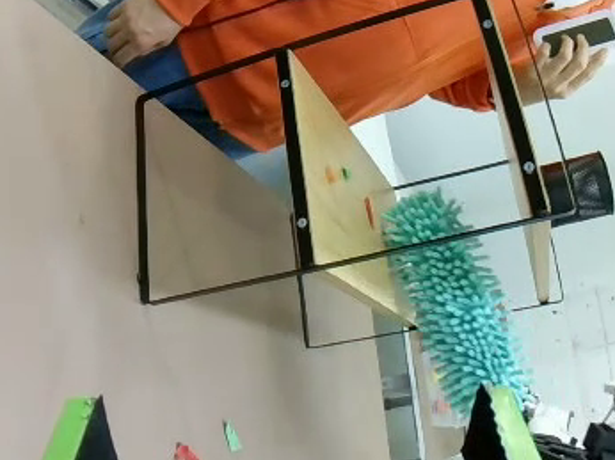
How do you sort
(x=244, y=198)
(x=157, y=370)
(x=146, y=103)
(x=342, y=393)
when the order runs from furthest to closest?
1. (x=342, y=393)
2. (x=244, y=198)
3. (x=146, y=103)
4. (x=157, y=370)

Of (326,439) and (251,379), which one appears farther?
(326,439)

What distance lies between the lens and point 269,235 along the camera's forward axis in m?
0.853

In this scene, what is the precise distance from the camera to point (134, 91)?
613 mm

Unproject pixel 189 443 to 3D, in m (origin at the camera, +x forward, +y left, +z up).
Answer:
(0.541, 0.104, -0.189)

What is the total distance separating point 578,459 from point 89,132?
61.1cm

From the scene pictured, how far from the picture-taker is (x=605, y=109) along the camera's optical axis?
132.99 inches

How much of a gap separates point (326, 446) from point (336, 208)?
1.431ft

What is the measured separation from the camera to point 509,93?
1.512ft

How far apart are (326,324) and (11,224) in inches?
26.19

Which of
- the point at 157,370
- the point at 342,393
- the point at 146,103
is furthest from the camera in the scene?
the point at 342,393

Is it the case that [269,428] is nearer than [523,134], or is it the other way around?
[523,134]

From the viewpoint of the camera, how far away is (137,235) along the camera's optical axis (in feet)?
1.836

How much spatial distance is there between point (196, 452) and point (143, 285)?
0.522 ft

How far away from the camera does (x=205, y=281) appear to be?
0.645 metres

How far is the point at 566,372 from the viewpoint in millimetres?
3729

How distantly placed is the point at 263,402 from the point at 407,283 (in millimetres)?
213

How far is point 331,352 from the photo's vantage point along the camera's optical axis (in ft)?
3.280

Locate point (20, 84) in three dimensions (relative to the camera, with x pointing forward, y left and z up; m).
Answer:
(0.452, 0.220, 0.114)

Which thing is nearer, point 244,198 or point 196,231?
point 196,231

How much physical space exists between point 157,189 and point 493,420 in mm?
522

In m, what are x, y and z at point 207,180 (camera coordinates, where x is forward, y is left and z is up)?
(0.717, 0.113, 0.057)

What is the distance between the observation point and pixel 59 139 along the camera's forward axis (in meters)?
0.484
